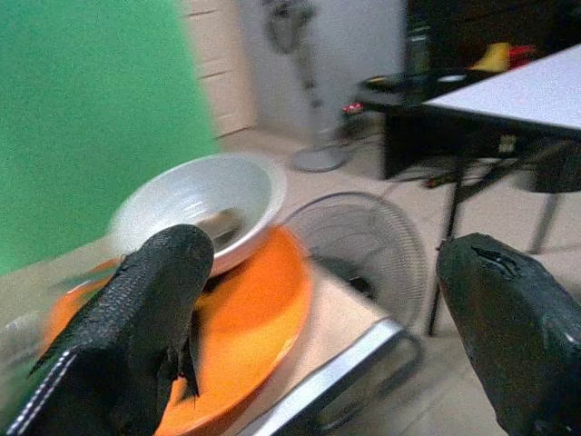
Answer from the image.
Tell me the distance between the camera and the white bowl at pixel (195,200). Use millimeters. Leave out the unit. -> 369
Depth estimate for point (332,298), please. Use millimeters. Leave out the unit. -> 301
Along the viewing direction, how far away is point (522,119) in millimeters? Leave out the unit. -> 602
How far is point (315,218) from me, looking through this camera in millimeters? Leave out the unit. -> 799
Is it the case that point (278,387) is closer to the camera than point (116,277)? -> No
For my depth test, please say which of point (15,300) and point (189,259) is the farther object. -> point (15,300)
